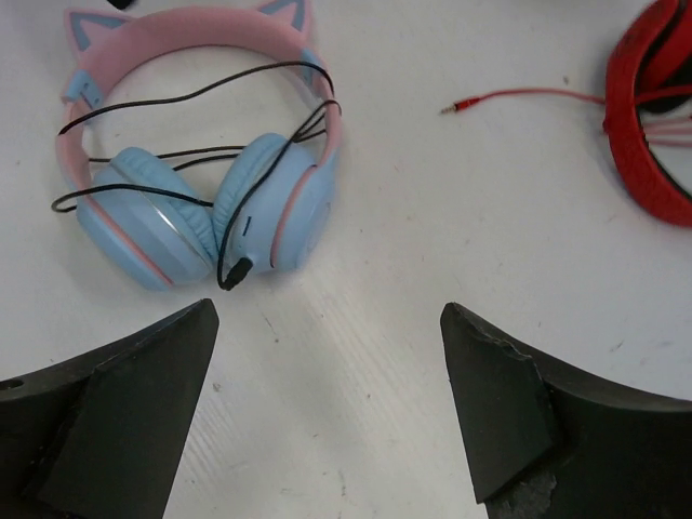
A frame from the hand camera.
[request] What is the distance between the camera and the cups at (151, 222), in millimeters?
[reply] 222 millimetres
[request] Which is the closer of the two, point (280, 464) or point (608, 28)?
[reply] Point (280, 464)
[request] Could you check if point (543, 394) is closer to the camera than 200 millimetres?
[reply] Yes
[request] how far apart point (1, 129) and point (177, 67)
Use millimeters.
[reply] 126 millimetres
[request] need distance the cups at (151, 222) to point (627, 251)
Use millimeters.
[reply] 351 millimetres
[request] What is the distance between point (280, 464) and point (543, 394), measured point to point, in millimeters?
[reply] 234 millimetres
